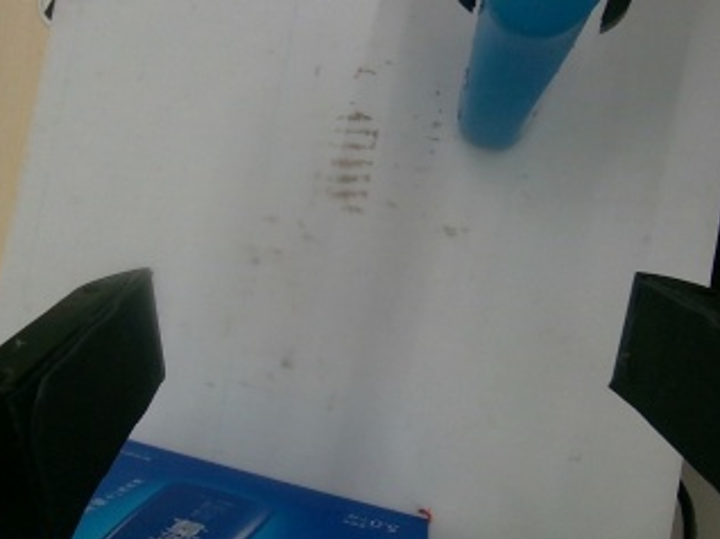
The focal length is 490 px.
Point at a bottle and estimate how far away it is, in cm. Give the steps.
Location: (517, 73)
Endpoints: (473, 35), (550, 80)
Apparent span = √((550 − 473)² + (80 − 35)²) = 89 px
True span ≈ 4.3 cm
Depth = focal length × true span ÷ apparent span = 490 × 4.3 ÷ 89 = 23.7 cm
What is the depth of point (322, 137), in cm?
34.9
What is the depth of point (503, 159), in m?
0.326
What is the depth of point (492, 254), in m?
0.323
